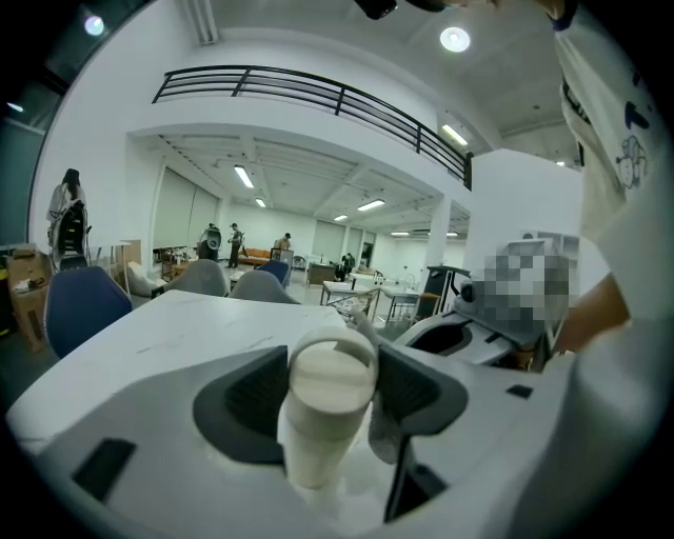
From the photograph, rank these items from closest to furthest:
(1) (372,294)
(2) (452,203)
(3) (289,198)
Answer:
1. (1) (372,294)
2. (2) (452,203)
3. (3) (289,198)

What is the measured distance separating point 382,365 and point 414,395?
0.026m

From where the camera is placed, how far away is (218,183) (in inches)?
152.12

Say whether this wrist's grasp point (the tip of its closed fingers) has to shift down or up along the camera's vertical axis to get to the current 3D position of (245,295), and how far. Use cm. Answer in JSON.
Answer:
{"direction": "down", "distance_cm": 10.7}

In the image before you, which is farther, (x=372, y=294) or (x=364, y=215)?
(x=364, y=215)

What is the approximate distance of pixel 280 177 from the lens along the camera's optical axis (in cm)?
344.2

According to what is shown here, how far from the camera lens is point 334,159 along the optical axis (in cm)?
246.3

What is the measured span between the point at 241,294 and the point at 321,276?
3.762 m

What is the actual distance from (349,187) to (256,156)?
6.822 feet

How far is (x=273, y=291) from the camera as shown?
1021 mm

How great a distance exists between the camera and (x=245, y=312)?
0.491 metres

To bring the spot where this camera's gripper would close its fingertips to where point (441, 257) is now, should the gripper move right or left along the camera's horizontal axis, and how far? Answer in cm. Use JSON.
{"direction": "right", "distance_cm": 186.7}

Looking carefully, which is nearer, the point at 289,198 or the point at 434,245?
the point at 434,245

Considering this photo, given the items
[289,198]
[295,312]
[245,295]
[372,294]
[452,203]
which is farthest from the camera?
[289,198]

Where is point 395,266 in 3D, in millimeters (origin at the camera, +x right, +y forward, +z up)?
(2102, 5259, 97)

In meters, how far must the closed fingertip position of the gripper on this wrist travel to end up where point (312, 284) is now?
4.631

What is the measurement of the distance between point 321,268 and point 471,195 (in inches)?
162.99

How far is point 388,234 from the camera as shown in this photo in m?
5.077

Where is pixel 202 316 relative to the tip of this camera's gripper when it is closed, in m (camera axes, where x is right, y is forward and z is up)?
(-0.410, 0.281, -0.089)

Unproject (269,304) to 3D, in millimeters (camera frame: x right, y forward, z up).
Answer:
(-257, 589, -138)

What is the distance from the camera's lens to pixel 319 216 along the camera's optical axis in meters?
4.826

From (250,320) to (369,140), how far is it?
247.6 cm

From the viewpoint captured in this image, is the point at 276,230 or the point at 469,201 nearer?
the point at 469,201

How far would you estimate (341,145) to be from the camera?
173.2cm

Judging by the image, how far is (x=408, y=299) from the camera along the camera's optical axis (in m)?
2.480

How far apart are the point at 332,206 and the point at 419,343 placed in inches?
190.64

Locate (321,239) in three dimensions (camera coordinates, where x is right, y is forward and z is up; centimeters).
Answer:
(-40.5, 493.7, 95.7)
